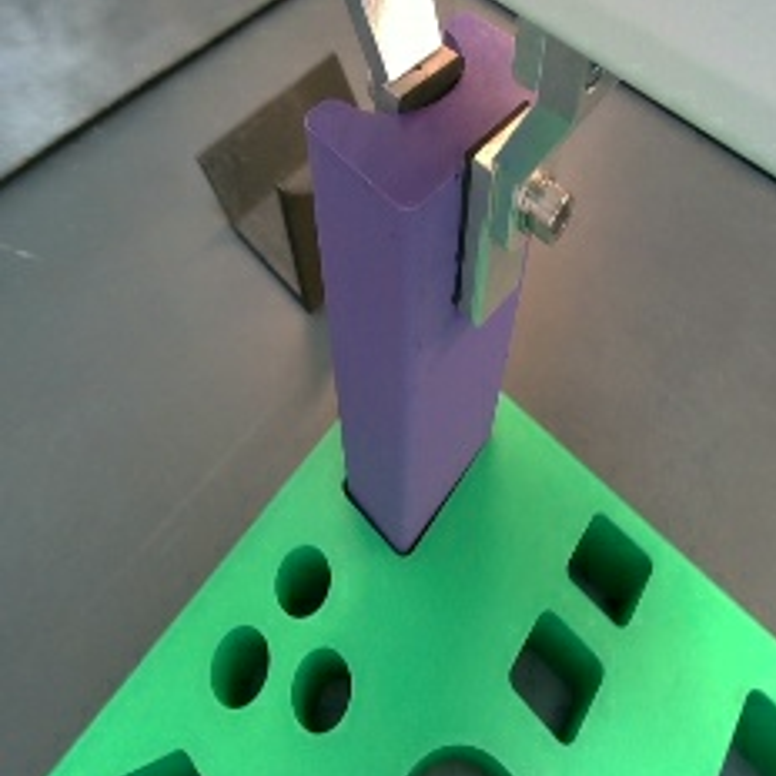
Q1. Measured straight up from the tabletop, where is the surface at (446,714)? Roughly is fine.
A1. 5 centimetres.

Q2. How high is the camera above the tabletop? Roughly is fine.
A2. 26 centimetres.

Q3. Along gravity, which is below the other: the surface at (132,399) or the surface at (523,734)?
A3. The surface at (132,399).

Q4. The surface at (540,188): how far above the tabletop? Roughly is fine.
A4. 18 centimetres.

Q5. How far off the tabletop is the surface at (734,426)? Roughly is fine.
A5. 0 centimetres.

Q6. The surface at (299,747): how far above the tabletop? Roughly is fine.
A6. 5 centimetres.

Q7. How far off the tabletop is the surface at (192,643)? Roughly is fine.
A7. 5 centimetres.

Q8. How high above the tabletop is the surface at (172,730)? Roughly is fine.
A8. 5 centimetres.

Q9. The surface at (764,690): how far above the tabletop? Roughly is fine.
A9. 5 centimetres.

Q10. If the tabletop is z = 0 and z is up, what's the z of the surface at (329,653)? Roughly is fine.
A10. 5 centimetres.

